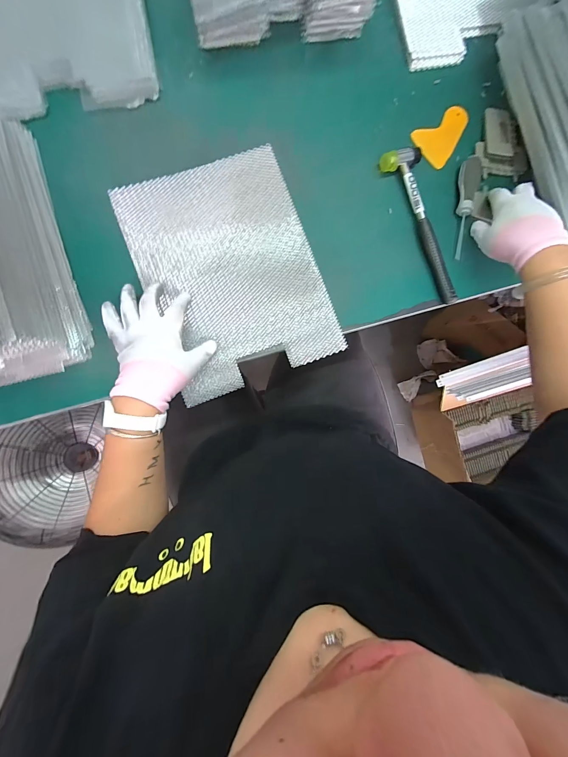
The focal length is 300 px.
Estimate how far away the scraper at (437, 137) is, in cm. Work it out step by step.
Edges: (414, 146), (467, 112)
Actual size ≈ 10.0 cm
Size in pixels = √((467 − 414)² + (146 − 112)²) = 63 px
Depth = focal length × actual size ÷ size in pixels = 300 × 10.0 ÷ 63 = 47.6 cm
